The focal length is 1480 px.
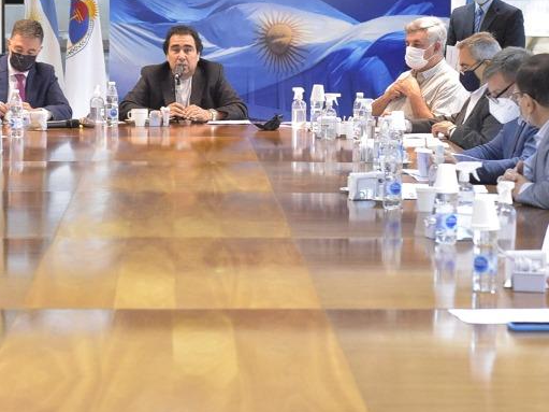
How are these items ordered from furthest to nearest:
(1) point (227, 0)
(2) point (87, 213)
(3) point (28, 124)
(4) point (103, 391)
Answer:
1. (1) point (227, 0)
2. (3) point (28, 124)
3. (2) point (87, 213)
4. (4) point (103, 391)

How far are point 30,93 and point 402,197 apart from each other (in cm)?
421

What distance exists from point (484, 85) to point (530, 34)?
6.70 metres

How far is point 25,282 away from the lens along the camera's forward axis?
142 inches

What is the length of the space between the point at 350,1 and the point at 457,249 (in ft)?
25.3

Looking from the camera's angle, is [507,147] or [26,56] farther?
[26,56]

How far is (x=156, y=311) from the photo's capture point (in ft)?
10.8

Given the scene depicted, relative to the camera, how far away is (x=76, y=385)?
104 inches

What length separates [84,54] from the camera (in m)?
12.1

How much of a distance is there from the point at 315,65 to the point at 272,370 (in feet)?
29.0

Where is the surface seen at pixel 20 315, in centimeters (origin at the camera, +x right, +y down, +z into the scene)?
(-55, 24, 322)

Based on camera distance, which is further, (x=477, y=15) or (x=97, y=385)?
(x=477, y=15)

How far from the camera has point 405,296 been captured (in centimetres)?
344

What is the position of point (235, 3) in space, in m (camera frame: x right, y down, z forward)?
(-0.30, -1.58, 11.49)

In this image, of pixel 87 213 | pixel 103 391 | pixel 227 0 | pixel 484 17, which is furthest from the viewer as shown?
pixel 227 0

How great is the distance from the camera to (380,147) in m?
5.31

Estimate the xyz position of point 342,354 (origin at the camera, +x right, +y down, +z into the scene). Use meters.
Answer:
(0.13, 0.29, 2.88)

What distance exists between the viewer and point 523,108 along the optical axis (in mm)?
5318

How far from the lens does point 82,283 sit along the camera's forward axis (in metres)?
3.59

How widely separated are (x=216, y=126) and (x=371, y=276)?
15.6 ft

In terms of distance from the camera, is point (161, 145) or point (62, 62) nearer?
point (161, 145)

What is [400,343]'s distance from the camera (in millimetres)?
2970

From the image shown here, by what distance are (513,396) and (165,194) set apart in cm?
286
